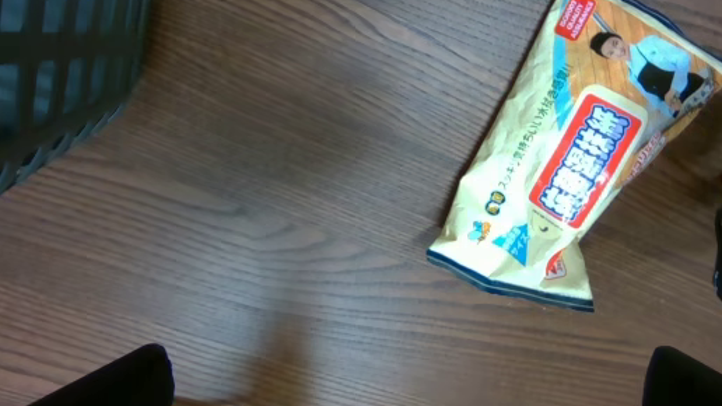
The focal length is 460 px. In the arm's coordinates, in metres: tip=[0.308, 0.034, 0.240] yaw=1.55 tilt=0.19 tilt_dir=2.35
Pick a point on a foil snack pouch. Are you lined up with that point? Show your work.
Foil snack pouch: pixel (616, 83)
Where the gripper would land: (357, 148)
Error right in the image: about 0.183 m
Error up in the image: about 0.047 m
Image right, in the arm's axes = (cos(yaw), sin(yaw)) = (cos(1.55), sin(1.55)) = (0.021, 1.000)
Image up, in the arm's axes = (-sin(yaw), cos(yaw)) = (-1.000, 0.021)
Move = error right * image right + error up * image up = 0.183 * (0.021, 1.000) + 0.047 * (-1.000, 0.021) = (-0.043, 0.184) m
New position = tip + move = (0.308, 0.034) + (-0.043, 0.184) = (0.265, 0.218) m
Length of the move = sqrt((-0.043)^2 + 0.184^2) = 0.189 m
Lined up (within 0.02 m)? 0.189 >= 0.02, so no
